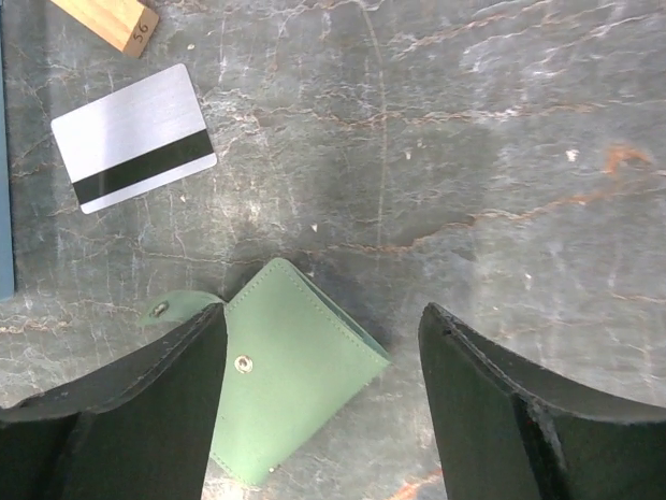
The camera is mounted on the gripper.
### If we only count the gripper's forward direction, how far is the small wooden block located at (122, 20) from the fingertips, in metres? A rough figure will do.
Close to 0.15m.

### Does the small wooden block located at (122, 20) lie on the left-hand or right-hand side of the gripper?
Left, no doubt.

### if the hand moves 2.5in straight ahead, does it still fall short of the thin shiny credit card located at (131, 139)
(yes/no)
yes

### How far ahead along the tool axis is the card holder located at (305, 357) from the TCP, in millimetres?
Roughly 25mm ahead of the tips.

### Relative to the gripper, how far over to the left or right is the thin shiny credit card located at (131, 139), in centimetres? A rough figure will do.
Estimate: 10cm left.

